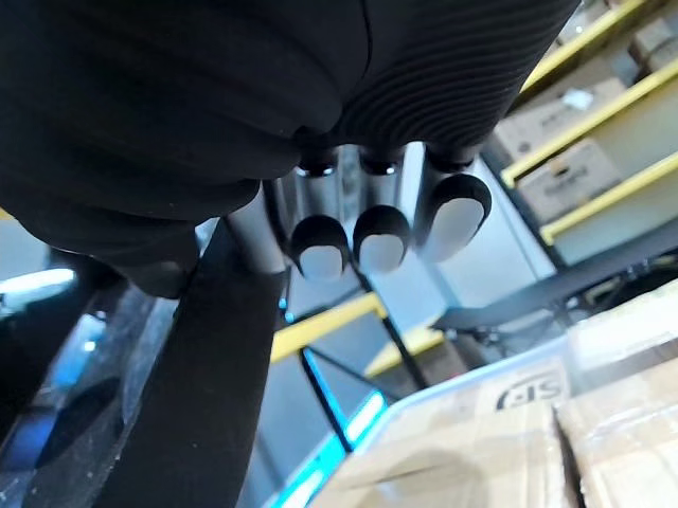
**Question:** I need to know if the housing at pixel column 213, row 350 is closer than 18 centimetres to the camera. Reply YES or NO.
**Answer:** YES

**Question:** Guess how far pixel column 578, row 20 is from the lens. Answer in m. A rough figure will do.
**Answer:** 1.19 metres, roughly.

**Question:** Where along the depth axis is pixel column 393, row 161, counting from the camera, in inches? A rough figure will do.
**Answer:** Looks like 4 inches.

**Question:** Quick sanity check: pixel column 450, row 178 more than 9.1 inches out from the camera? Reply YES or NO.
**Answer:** NO

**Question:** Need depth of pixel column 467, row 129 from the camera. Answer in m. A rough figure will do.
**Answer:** 0.08 metres.

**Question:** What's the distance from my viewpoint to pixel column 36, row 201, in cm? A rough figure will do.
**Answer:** The depth is 6 centimetres.

